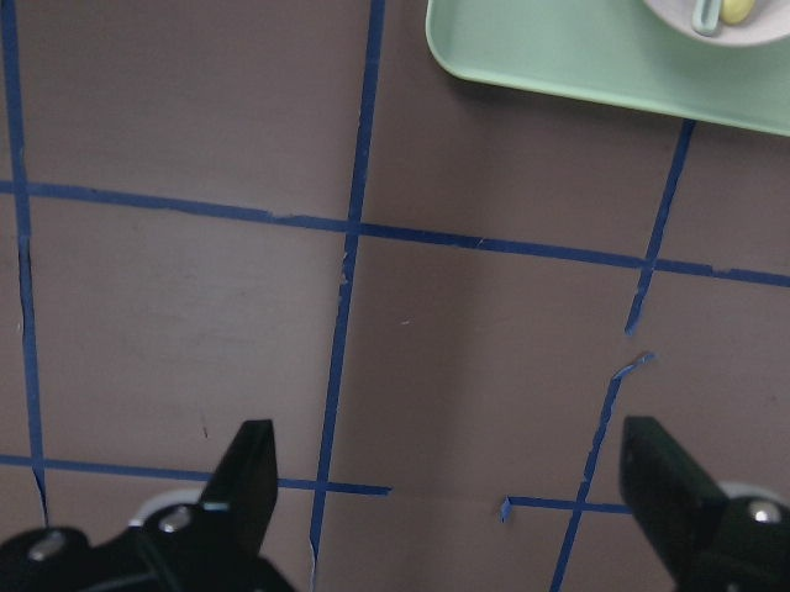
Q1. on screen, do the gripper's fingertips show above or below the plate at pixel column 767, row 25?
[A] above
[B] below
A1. B

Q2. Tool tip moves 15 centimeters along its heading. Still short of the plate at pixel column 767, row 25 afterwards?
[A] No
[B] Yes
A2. B

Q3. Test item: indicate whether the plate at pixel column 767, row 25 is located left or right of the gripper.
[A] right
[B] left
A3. A

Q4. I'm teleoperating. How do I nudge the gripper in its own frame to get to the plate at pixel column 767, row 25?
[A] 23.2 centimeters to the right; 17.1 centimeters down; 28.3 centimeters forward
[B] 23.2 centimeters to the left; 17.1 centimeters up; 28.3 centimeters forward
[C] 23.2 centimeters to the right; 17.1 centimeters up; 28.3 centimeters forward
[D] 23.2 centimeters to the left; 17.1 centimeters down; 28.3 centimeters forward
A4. C

